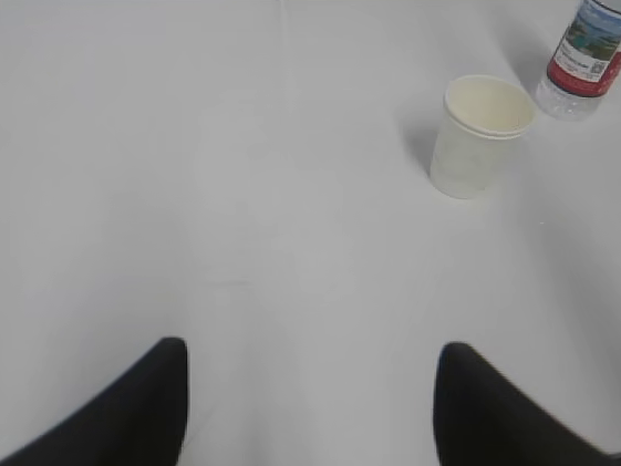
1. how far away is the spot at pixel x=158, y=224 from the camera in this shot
About 42.8 cm.
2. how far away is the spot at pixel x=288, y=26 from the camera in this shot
About 63.6 cm.
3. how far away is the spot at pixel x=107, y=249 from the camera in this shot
About 40.9 cm.
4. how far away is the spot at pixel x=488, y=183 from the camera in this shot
About 45.9 cm.
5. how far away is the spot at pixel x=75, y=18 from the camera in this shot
About 61.6 cm.
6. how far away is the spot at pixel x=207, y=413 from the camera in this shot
About 33.3 cm.
